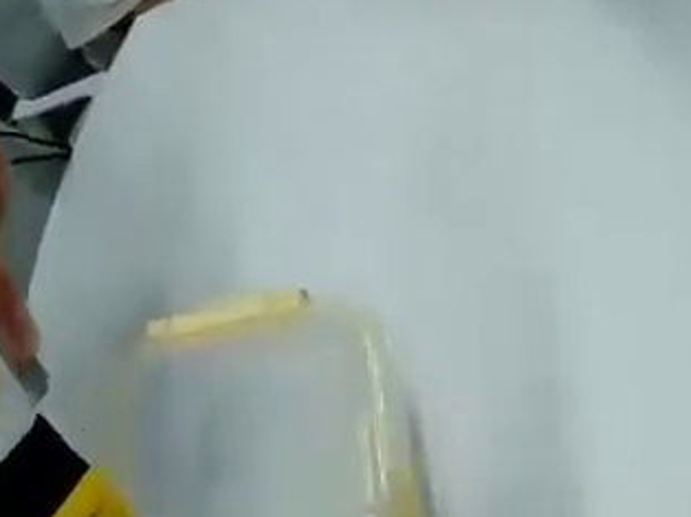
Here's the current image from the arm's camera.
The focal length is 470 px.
the surface at column 302, row 221 depth (from camera):
0.257 meters
further back: the surface at column 60, row 243 or the surface at column 386, row 342:
The surface at column 60, row 243
spatial distance the surface at column 302, row 221 to the surface at column 190, row 212:
0.082 meters
the surface at column 368, row 291 depth from viewpoint:
0.226 meters
